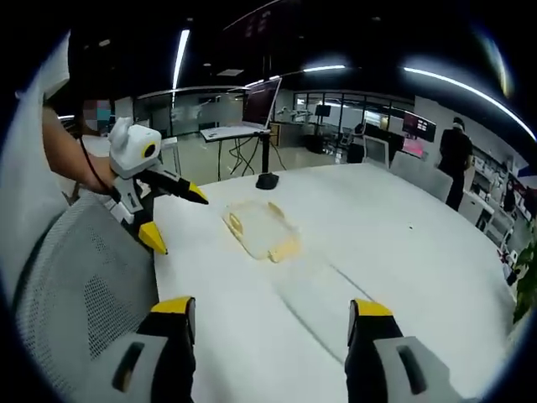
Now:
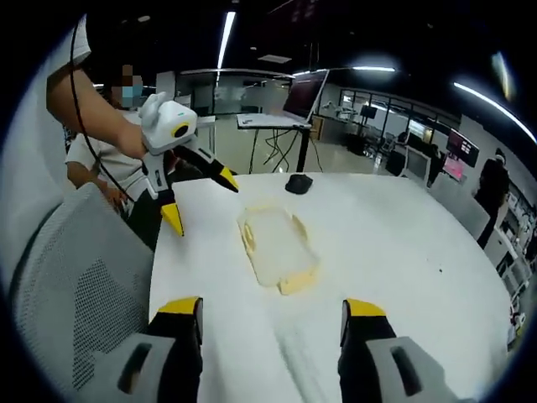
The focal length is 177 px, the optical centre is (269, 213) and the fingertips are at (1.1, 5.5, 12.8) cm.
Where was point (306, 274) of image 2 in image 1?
[291, 245]
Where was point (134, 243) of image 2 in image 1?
[134, 246]
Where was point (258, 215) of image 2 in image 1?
[238, 208]
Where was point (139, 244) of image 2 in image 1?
[138, 247]
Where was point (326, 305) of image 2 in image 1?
[314, 265]
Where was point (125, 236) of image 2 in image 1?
[125, 239]
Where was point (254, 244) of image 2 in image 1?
[241, 228]
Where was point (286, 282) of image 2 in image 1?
[275, 252]
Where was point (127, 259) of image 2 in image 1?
[130, 260]
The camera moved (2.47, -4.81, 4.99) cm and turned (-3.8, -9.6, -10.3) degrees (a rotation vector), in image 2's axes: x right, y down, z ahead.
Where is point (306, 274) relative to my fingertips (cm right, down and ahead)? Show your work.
In image 1: (291, 245)
Lens distortion: too large to triangulate
Depth ≈ 26.5 cm
Right of the camera ≈ 5.8 cm
Down from the camera ≈ 9.6 cm
Offset = (right, down, depth) − fingertips = (5.8, 9.6, 26.5) − (1.1, 5.5, 12.8) = (4.7, 4.1, 13.7) cm
Would closing now pinch that exact spot? no
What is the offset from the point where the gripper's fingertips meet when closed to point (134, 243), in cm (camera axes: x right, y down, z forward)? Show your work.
In image 1: (134, 246)
Lens distortion: significant, but it mostly cancels in the depth
Without the rotation = (134, 246) rotated by (3.8, 9.6, 10.3) degrees = (174, 212)
Disparity in x = 174 − 134 = 40 px
Pixels from centre = 174 − 269 = -95 px
Depth = (focal length × move right − pixels from centre × move ahead) / disparity = (177 × 2.47 − (-95) × 4.99) / 40 = (437.19 − (-474.05)) / 40 = 911.24 / 40 = 22.8 cm
Right of the camera ≈ -22.4 cm
Down from the camera ≈ 5.0 cm
Offset = (right, down, depth) − fingertips = (-22.4, 5.0, 22.8) − (1.1, 5.5, 12.8) = (-23.5, -0.5, 10.0) cm
Would closing now pinch that exact spot? no
